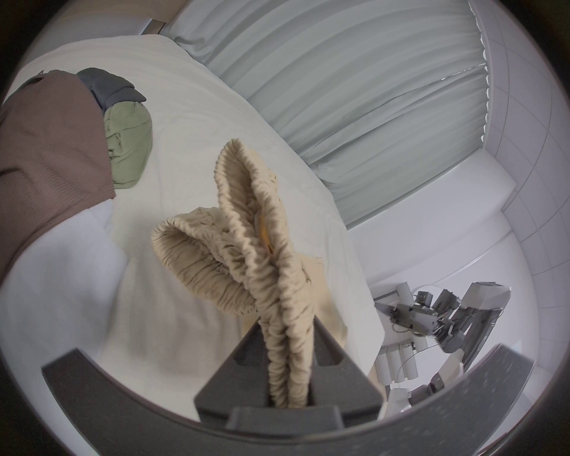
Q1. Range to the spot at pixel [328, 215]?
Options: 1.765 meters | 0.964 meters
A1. 0.964 meters

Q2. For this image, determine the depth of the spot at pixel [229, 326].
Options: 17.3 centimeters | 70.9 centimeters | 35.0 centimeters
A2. 17.3 centimeters

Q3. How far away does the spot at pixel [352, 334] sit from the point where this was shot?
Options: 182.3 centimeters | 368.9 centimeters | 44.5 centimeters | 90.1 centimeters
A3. 44.5 centimeters

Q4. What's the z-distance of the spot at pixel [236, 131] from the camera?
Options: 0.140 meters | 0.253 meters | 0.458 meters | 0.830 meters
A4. 0.458 meters

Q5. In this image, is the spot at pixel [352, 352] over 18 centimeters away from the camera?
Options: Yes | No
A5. Yes

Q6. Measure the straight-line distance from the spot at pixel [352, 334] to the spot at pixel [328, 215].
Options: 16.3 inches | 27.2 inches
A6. 27.2 inches

